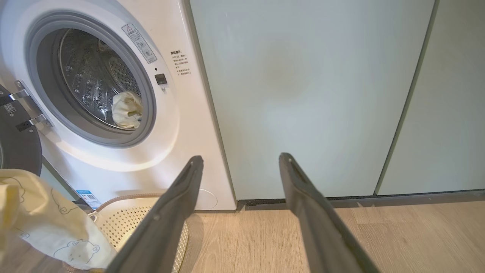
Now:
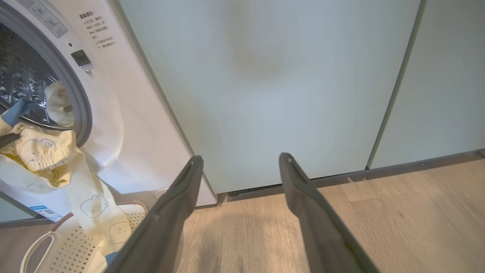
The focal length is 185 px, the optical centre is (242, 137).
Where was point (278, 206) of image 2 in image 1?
[291, 219]
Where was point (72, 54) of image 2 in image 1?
[155, 76]
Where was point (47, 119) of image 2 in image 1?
[111, 119]
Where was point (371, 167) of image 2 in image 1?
[379, 192]
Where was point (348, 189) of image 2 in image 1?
[357, 212]
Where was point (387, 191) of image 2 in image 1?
[393, 218]
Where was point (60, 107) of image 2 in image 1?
[125, 112]
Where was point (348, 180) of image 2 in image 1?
[358, 205]
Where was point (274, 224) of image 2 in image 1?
[286, 235]
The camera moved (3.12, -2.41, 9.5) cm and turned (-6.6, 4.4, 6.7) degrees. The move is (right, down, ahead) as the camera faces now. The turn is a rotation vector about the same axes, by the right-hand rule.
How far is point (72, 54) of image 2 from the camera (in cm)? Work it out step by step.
Match in image 1: (155, 76)
Lens distortion: too large to triangulate
Depth by eye: about 28.2 cm
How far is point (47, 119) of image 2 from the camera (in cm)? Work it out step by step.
Match in image 1: (111, 119)
Lens distortion: too large to triangulate
Depth by eye: about 47.8 cm
